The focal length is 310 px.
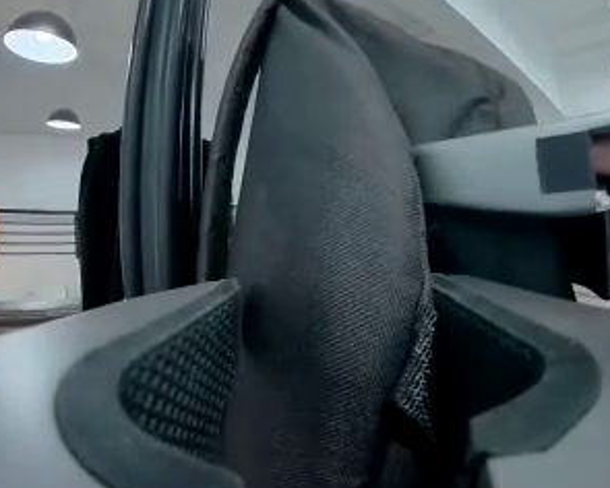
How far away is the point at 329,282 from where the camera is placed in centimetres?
10.8

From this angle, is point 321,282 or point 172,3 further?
point 172,3

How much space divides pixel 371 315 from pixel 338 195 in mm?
42

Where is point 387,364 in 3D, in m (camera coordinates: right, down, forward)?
(0.026, 0.041, 0.105)

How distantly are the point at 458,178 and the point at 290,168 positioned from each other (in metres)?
0.07

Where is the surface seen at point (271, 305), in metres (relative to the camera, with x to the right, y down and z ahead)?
(-0.012, 0.022, 0.118)

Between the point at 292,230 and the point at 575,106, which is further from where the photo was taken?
the point at 575,106

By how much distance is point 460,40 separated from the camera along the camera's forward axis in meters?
1.58

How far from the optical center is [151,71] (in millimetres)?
156

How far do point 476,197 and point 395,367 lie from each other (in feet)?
0.24

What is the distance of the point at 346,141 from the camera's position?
0.11 m

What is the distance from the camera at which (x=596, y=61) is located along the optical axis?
121.19 inches

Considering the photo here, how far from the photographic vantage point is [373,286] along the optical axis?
0.10 meters

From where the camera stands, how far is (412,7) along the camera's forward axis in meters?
1.22

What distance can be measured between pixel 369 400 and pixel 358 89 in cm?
11.3

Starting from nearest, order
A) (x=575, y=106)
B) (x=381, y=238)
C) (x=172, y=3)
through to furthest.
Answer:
1. (x=381, y=238)
2. (x=172, y=3)
3. (x=575, y=106)

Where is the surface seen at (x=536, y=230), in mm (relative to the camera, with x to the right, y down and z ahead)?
(99, 0, 118)

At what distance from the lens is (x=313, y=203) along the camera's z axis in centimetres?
11.0

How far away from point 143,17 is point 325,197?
0.565 ft

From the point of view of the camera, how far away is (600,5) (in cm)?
220.6

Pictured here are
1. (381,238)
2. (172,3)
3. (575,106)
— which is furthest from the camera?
(575,106)

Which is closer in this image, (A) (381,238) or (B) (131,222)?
(A) (381,238)

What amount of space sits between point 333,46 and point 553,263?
13.9 cm
